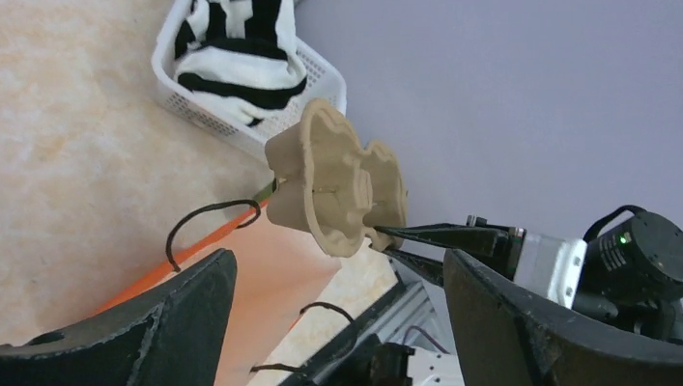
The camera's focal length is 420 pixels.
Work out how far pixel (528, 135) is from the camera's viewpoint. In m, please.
0.762 m
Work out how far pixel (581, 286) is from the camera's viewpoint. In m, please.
0.325 m
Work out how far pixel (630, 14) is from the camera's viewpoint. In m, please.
0.628 m
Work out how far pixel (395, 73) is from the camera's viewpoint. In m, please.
0.888 m
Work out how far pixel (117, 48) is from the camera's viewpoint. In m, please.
0.657 m
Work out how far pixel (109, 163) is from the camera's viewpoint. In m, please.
0.592 m
